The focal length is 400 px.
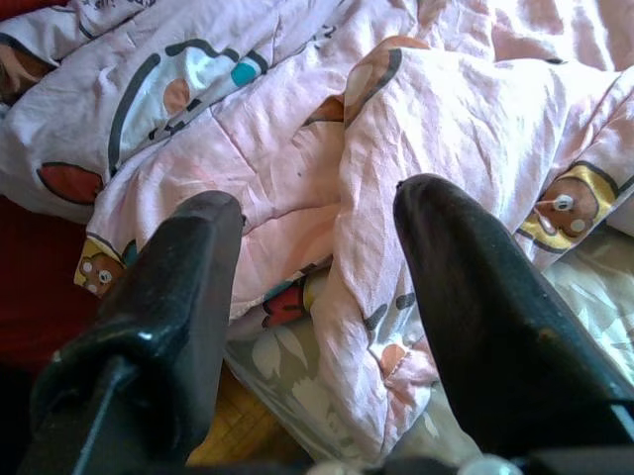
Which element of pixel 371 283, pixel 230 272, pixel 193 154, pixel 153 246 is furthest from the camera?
pixel 193 154

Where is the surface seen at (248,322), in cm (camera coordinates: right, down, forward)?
(-5.2, 7.0, 31.1)

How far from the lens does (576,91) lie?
11.81 inches

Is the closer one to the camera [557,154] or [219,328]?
[219,328]

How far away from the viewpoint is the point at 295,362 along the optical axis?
32.9 cm

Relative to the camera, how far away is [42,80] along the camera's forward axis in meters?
0.387

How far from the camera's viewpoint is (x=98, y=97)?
378 millimetres

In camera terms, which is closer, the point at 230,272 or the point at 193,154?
the point at 230,272

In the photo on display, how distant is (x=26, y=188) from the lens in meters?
0.408

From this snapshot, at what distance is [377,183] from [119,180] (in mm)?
276

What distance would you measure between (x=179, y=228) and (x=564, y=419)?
0.231 feet

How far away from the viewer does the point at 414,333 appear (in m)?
0.277

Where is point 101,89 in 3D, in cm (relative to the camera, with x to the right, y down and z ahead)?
(-20.5, -14.0, 37.8)

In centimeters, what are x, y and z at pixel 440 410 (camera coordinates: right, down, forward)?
(9.0, 12.6, 28.1)

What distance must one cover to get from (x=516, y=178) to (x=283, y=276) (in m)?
0.182

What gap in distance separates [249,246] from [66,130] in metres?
0.229

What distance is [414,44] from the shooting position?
335 millimetres

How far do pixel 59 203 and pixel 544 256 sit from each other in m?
0.472

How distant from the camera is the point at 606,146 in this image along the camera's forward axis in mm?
287

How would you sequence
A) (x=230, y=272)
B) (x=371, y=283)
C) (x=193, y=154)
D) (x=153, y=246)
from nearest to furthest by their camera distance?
(x=153, y=246), (x=230, y=272), (x=371, y=283), (x=193, y=154)

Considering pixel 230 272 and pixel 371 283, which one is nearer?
pixel 230 272

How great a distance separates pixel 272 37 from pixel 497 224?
426 mm

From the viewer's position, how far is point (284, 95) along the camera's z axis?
1.329ft
